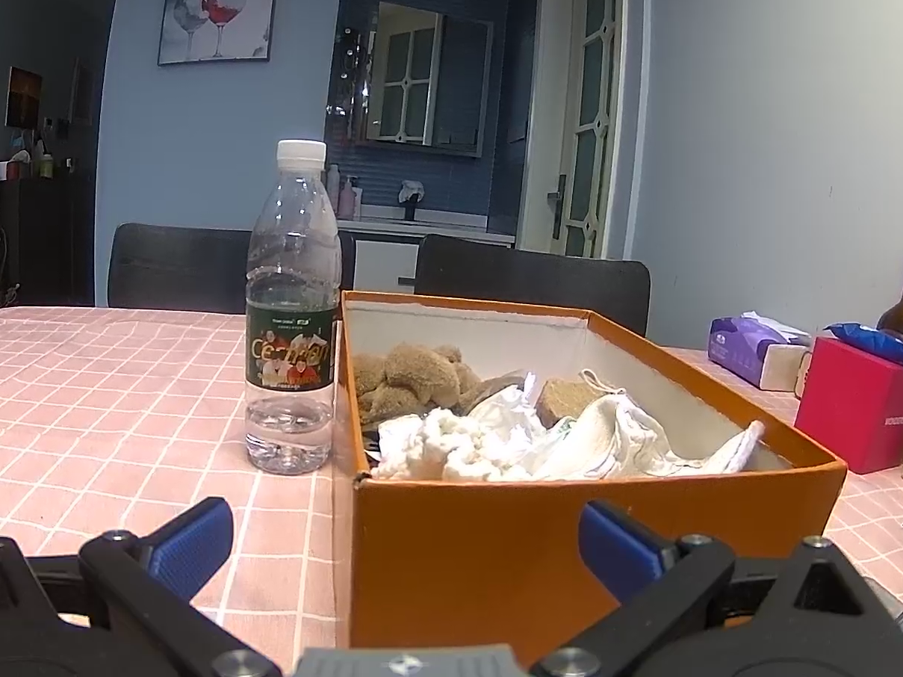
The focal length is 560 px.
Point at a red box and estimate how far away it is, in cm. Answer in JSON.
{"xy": [858, 407], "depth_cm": 43.7}
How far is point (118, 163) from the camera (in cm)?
190.4
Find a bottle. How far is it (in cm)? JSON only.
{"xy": [294, 258], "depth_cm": 33.3}
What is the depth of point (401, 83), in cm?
243.4
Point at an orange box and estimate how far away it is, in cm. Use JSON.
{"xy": [439, 563], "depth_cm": 16.1}
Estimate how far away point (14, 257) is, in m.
2.549
